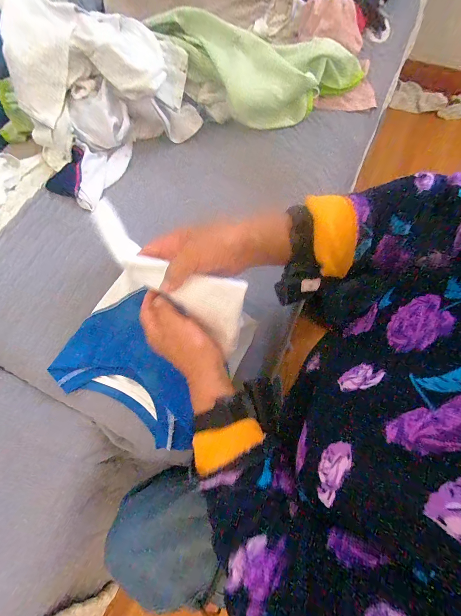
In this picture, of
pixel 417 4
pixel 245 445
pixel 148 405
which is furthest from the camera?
pixel 417 4

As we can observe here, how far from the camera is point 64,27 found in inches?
18.09

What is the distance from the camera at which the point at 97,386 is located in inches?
15.55

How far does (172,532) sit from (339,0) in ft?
2.99

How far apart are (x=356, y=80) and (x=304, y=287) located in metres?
0.54

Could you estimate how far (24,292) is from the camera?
466 millimetres

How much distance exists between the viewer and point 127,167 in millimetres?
563

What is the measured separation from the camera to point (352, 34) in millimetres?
621

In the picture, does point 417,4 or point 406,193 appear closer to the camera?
point 406,193

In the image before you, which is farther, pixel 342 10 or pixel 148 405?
pixel 342 10

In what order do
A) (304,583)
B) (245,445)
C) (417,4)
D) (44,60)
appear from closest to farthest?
1. (304,583)
2. (245,445)
3. (44,60)
4. (417,4)

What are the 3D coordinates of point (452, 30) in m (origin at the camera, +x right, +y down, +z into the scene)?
(0.602, -0.742, 0.779)

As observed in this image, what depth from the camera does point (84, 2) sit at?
71.2cm

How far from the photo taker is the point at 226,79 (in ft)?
1.73

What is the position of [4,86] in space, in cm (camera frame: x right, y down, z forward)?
(-41.1, -40.0, 55.0)

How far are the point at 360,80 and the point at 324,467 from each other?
2.374 ft

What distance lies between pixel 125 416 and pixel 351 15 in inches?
34.15

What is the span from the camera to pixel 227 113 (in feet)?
1.82

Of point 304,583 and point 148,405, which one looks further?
point 148,405

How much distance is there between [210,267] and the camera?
0.979ft

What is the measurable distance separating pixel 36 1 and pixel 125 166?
0.759ft

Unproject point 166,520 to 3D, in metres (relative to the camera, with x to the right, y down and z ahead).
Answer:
(-0.075, 0.250, 0.312)

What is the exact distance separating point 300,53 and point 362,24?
0.27 metres
